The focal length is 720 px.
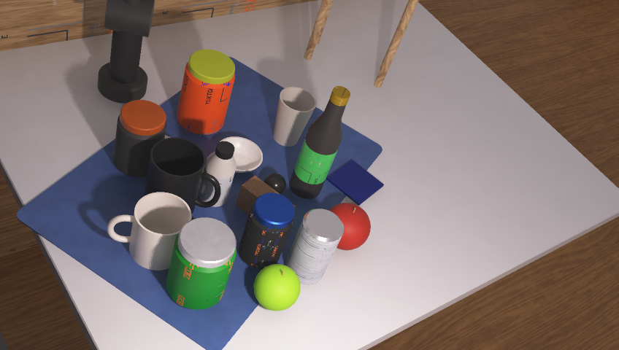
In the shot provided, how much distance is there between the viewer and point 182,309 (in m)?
1.076

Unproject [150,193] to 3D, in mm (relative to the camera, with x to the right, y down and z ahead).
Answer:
(-243, 28, 1098)

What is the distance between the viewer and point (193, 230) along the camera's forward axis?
1.028 metres

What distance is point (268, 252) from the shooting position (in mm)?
1128

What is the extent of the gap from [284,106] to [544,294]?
4.164ft

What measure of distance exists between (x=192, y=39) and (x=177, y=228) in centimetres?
54.0

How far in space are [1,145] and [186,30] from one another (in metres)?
0.502

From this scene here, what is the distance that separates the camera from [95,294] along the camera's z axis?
1.057 meters

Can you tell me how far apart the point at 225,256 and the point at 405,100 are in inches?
28.44

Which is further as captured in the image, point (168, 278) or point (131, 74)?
point (131, 74)

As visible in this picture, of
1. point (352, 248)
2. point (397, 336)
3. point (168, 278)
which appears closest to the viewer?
point (168, 278)

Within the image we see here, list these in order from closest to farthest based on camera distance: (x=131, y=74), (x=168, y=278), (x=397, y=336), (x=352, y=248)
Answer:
(x=168, y=278), (x=352, y=248), (x=131, y=74), (x=397, y=336)

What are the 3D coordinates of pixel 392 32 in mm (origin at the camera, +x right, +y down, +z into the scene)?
(204, -351, 1766)

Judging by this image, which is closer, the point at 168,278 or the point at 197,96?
the point at 168,278

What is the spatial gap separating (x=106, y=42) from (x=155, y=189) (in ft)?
1.518

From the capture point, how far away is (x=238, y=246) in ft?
3.885

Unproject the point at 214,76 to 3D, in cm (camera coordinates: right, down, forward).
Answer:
(-16.5, -17.2, 124.7)

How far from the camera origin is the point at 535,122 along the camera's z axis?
1.664m

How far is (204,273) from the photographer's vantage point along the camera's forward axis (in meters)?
1.009

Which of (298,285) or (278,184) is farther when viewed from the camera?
(278,184)

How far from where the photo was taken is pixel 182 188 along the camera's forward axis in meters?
1.124

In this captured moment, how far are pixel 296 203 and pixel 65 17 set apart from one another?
1.903 feet

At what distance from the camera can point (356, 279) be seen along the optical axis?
1207mm
